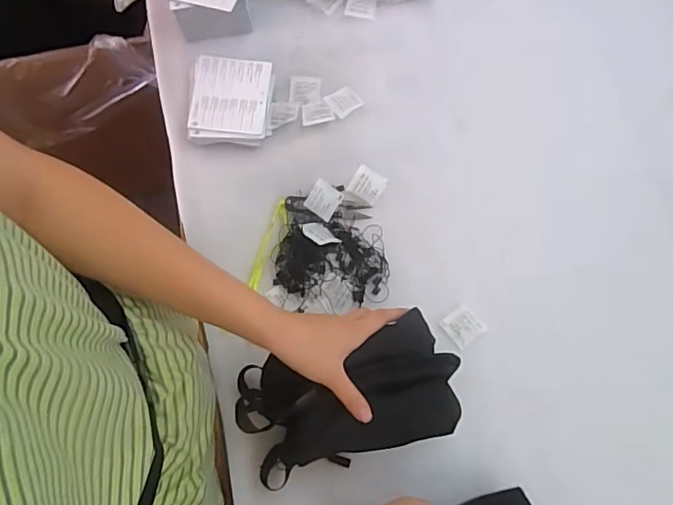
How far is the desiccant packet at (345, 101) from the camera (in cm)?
66.1
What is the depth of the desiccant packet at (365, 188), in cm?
64.0
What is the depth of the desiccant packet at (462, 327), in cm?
60.5
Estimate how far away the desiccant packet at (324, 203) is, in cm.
62.4
